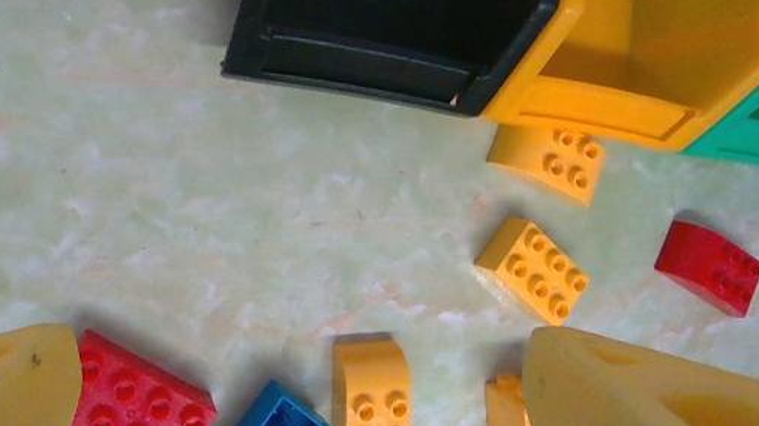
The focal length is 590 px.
Query: From the camera's view, which side of the red lego at (x=149, y=416) should you push, left or right, to slide it toward the yellow brick at (x=522, y=258)?
Result: Left.
Query: Would choosing the yellow brick at (x=522, y=258) be an error if the request was for whichever of the yellow brick at (x=522, y=258) and the red lego at (x=149, y=416) is further right in the image?
Result: No.
Query: Plotting raw top-origin pixel (x, y) centers on a standard y-up chart, which point sits nearer the chart's bottom, the yellow brick at (x=522, y=258) or the red lego at (x=149, y=416)?
Result: The yellow brick.
